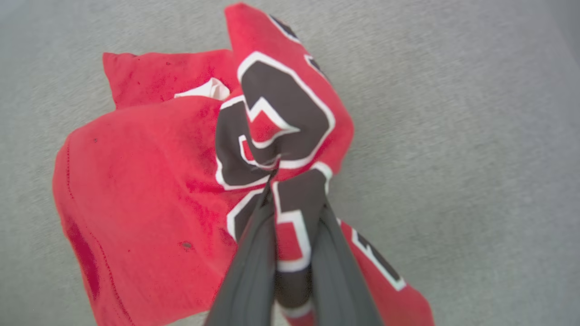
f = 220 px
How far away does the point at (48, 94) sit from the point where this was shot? approximately 19.6 centimeters
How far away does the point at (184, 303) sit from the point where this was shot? approximately 13.4 centimeters
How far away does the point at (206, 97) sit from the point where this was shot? approximately 12.8 centimeters
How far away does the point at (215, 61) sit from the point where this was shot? approximately 14.2 centimeters
